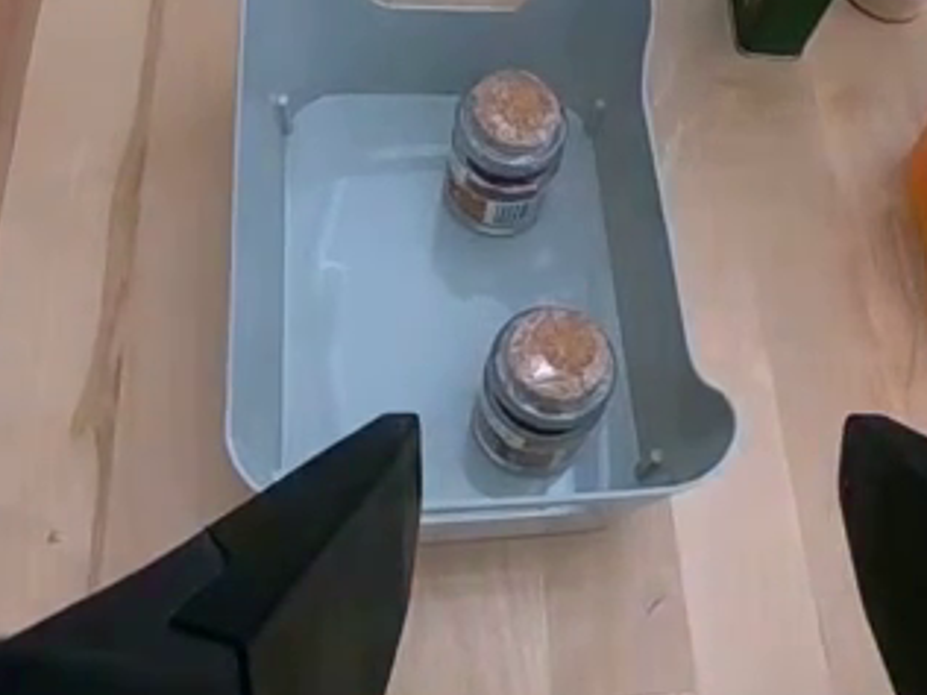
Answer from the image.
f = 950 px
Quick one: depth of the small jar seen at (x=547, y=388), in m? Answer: About 0.277m from the camera.
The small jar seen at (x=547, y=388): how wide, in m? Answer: Probably around 0.038m.
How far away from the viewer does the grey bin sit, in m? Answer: The camera is 0.347m from the grey bin.
